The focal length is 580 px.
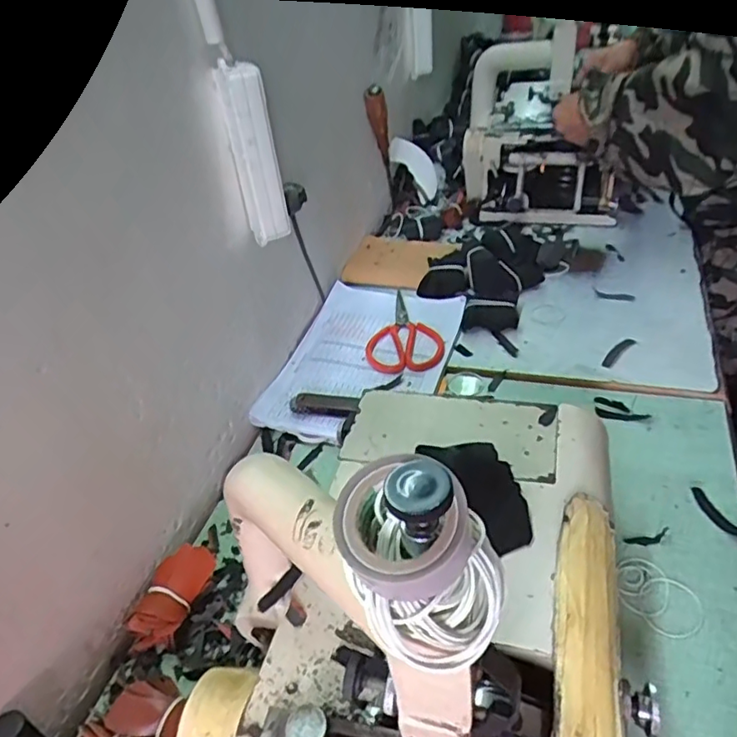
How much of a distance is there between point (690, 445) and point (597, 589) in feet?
1.044

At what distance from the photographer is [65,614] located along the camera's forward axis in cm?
48.7

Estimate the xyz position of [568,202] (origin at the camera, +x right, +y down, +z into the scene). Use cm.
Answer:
(37.1, -30.9, 108.4)

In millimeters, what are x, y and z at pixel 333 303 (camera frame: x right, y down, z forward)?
(-53, -98, 876)

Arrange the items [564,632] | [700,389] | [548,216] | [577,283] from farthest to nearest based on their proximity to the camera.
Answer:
[548,216] → [577,283] → [700,389] → [564,632]

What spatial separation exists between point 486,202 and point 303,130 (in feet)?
1.187

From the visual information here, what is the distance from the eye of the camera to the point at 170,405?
0.579 metres

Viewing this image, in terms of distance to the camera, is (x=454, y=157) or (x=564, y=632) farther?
(x=454, y=157)

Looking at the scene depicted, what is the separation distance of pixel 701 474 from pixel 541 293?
14.13 inches

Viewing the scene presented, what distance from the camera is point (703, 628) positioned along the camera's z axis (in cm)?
48.9

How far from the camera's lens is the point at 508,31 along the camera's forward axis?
2.011m

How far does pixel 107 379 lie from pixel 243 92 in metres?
0.290

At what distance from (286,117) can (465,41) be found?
0.784m

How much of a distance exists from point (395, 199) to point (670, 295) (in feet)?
1.711

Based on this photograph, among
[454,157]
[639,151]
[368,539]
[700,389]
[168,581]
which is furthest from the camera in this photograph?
[454,157]

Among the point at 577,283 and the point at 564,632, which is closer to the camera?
the point at 564,632

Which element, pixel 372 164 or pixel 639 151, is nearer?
pixel 639 151

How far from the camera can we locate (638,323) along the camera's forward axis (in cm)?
77.2

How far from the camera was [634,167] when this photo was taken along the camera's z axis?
77.7cm

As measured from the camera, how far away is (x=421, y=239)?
1.015 m

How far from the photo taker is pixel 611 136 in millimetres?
784

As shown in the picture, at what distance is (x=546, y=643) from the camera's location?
1.187 ft

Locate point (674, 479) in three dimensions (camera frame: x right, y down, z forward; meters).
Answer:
(0.315, 0.114, 0.599)
